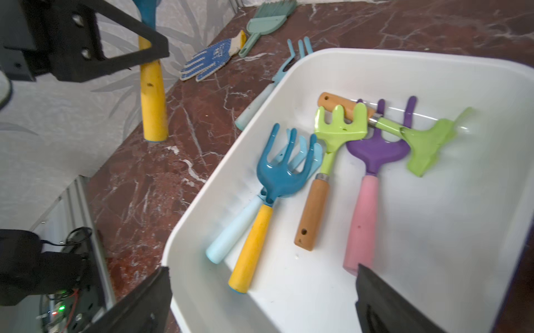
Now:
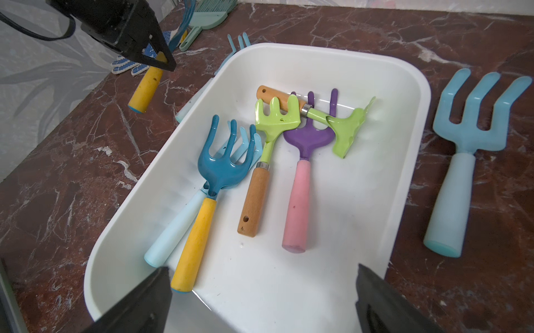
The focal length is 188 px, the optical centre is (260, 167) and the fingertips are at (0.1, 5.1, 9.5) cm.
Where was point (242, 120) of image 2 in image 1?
[300, 127]
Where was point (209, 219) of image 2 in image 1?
[265, 225]
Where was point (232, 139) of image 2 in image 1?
[290, 147]
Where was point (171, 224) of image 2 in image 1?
[230, 225]
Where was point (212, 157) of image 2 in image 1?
[269, 163]
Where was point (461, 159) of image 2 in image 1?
out of view
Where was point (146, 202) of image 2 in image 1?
[210, 202]
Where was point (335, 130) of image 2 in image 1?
[410, 144]
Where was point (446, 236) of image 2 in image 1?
out of view
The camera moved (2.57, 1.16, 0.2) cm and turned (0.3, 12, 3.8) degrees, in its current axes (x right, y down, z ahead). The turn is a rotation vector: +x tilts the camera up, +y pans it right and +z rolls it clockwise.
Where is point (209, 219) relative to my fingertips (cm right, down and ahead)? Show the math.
In image 1: (265, 225)
Lens distortion: small
Corrected for the turn = (265, 225) rotated by (-0.3, -12, -3.8) degrees = (229, 228)
Parallax in x = 229 - 209 = 20 px
Pixels from centre = 229 - 260 = -31 px
Depth = (focal length · move right - pixels from centre · move ahead) / parallax = (188 · 2.57 - (-31) · 0.2) / 20 = (483.16 - (-6.2)) / 20 = 489.36 / 20 = 24.5 cm
Right of the camera ≈ -6.7 cm
Down from the camera ≈ 6.3 cm
From the fingertips = (right, down, depth) - fingertips = (-6.7, 6.3, 24.5) - (0.1, 5.1, 9.5) = (-6.8, 1.2, 15.0) cm
Is that point where the fingertips would close? no
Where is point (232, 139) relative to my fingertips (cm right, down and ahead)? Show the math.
In image 1: (290, 147)
Lens distortion: small
Corrected for the turn = (290, 147) rotated by (-0.3, -12, -3.8) degrees = (249, 148)
Parallax in x = 249 - 232 = 17 px
Pixels from centre = 249 - 260 = -11 px
Depth = (focal length · move right - pixels from centre · move ahead) / parallax = (188 · 2.57 - (-11) · 0.2) / 17 = (483.16 - (-2.2)) / 17 = 485.36 / 17 = 28.6 cm
Right of the camera ≈ -4.3 cm
Down from the camera ≈ -4.0 cm
From the fingertips = (right, down, depth) - fingertips = (-4.3, -4.0, 28.6) - (0.1, 5.1, 9.5) = (-4.4, -9.1, 19.1) cm
Is that point where the fingertips would close? no
